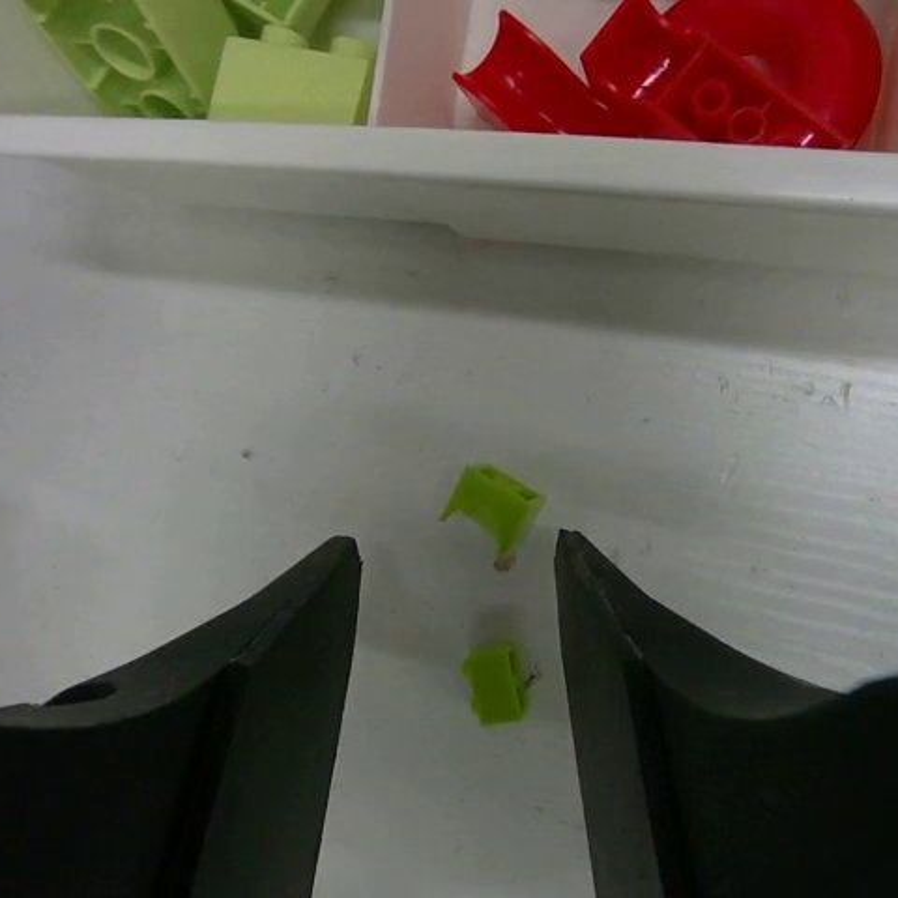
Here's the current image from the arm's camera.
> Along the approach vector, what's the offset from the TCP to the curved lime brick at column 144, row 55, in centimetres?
8.1 cm.
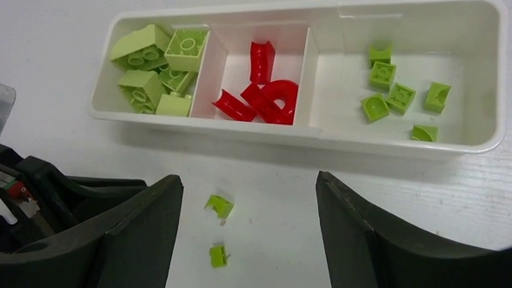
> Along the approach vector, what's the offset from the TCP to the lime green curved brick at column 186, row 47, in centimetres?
16.6 cm.
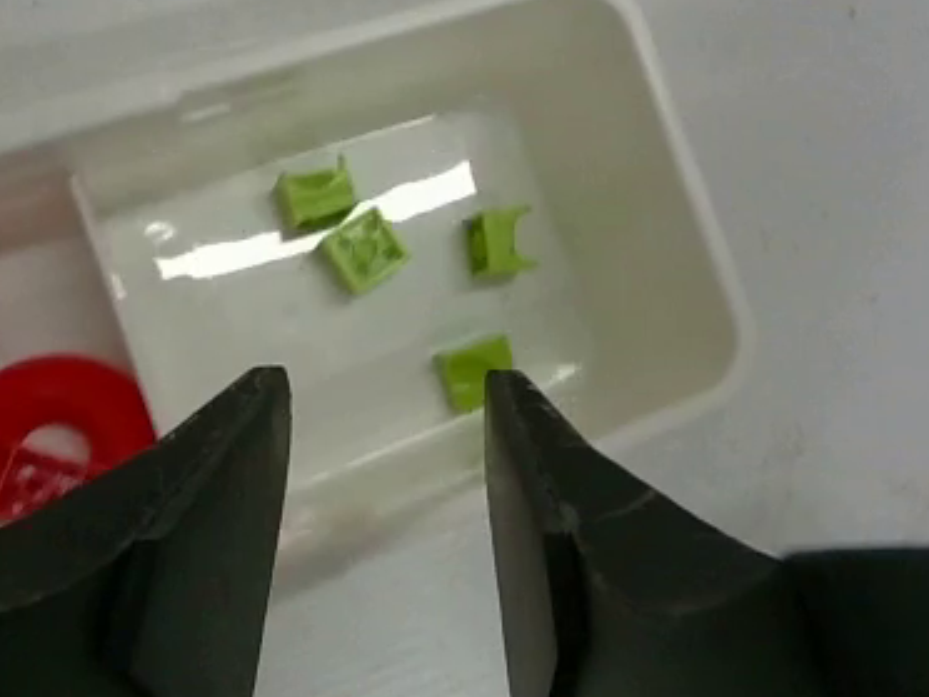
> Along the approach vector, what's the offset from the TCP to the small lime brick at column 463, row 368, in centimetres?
5.8 cm.
